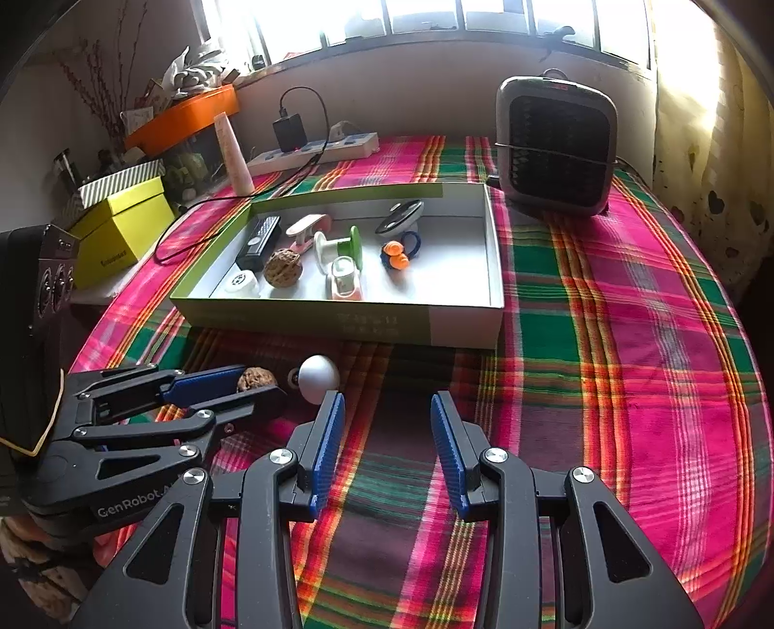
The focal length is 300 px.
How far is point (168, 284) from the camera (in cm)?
28.1
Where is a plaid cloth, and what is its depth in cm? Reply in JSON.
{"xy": [622, 367], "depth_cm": 13.6}
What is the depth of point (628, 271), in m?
0.184
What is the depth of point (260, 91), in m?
0.473
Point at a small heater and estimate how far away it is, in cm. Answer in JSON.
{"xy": [557, 129], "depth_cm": 18.2}
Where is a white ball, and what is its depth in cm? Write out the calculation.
Position in the image: (318, 374)
Opposite edges: (301, 393), (333, 363)
Apparent span = √((333 − 301)² + (393 − 363)²) = 44 px
Physical span ≈ 2.3 cm
Depth = focal length × physical span ÷ apparent span = 300 × 2.3 ÷ 44 = 15.7 cm
